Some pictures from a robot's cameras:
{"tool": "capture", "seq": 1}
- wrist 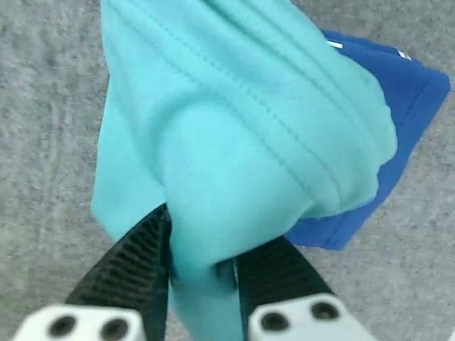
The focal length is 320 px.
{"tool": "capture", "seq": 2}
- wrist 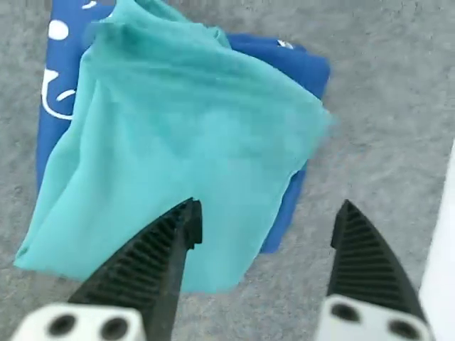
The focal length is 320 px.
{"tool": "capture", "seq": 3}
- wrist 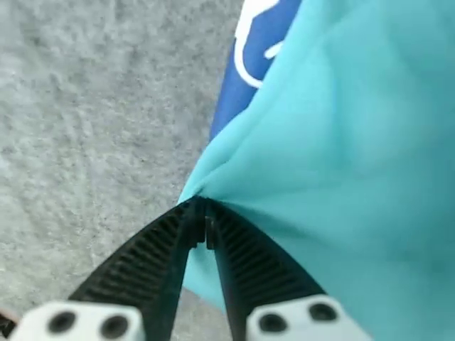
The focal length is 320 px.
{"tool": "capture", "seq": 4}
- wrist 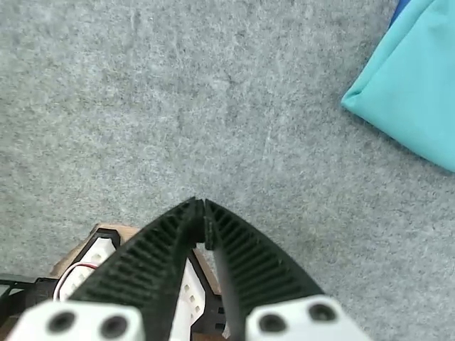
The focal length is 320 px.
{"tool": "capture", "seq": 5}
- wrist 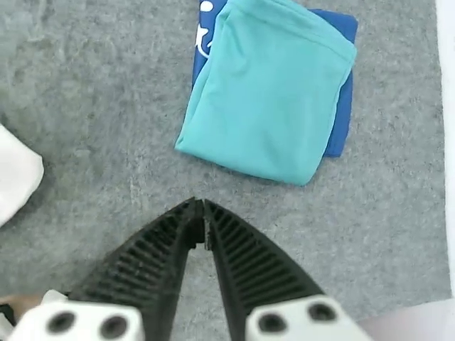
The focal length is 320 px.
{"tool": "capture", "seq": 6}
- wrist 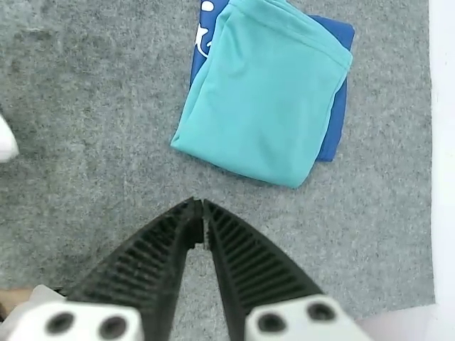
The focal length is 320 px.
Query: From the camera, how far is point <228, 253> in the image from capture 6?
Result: 0.10 meters.
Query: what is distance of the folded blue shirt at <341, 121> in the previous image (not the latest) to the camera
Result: 0.36 meters.
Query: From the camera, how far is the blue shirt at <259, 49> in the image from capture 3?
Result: 0.09 meters.
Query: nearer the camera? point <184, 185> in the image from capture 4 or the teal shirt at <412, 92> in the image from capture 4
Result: The teal shirt at <412, 92> in the image from capture 4.
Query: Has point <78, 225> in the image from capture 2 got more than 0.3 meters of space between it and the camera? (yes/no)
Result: No.
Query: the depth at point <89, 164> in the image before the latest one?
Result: 0.28 meters.
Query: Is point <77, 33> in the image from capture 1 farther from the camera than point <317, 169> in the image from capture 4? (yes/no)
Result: No.
